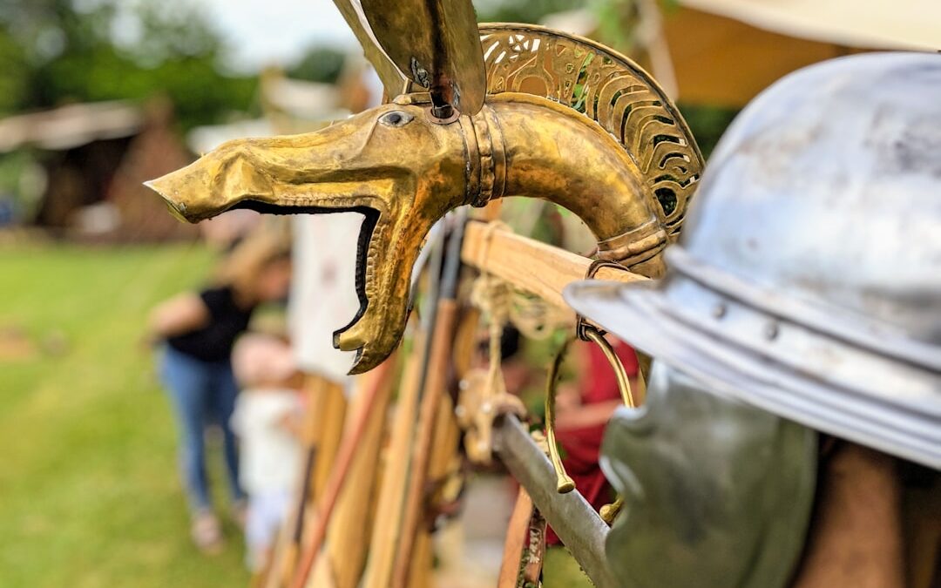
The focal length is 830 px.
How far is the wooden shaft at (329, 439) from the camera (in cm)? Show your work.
Edge pixels: (322, 377), (317, 501)
Physical size ≈ 37.6 cm
Size in the image = √((322 - 317)² + (501 - 377)²) = 124 px
Depth = focal length · physical size / size in the image = 830 · 37.6 / 124 = 251.7 cm
